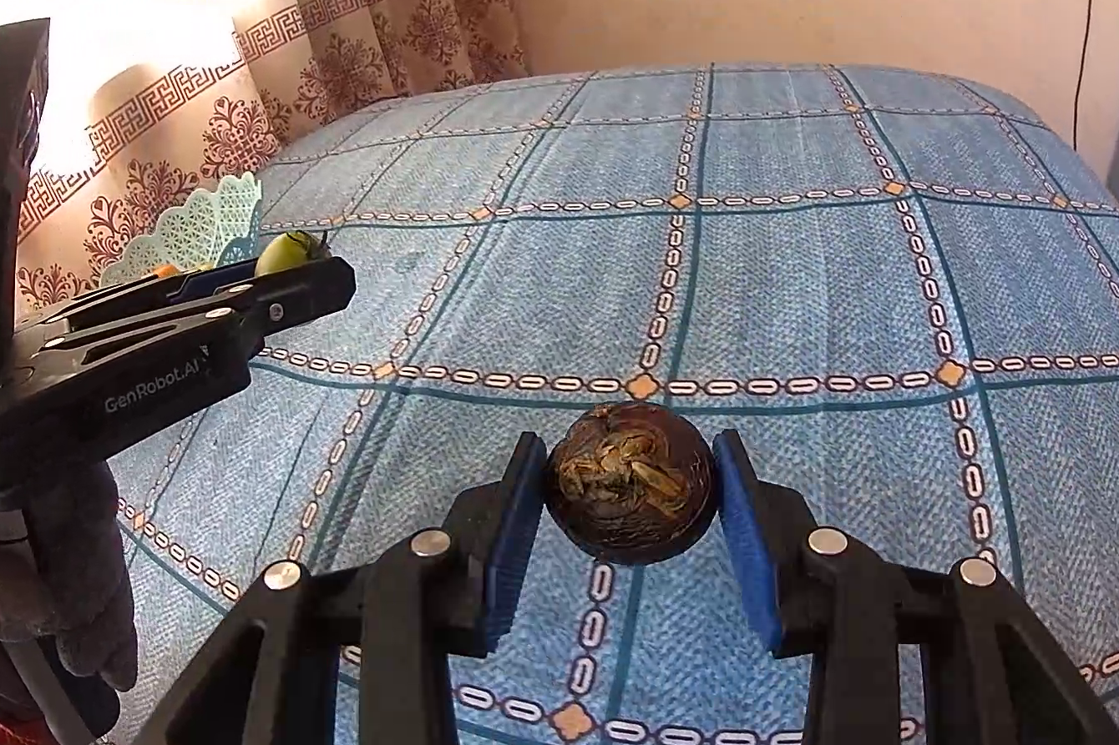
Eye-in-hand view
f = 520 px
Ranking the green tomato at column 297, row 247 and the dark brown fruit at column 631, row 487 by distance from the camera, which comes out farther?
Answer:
Depth comparison of the green tomato at column 297, row 247 and the dark brown fruit at column 631, row 487: the farther is the green tomato.
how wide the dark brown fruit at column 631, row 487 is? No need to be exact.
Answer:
Side to side, the width of the dark brown fruit at column 631, row 487 is about 37 millimeters.
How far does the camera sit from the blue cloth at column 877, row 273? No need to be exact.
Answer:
Looking through the camera, the blue cloth at column 877, row 273 is about 226 millimeters away.
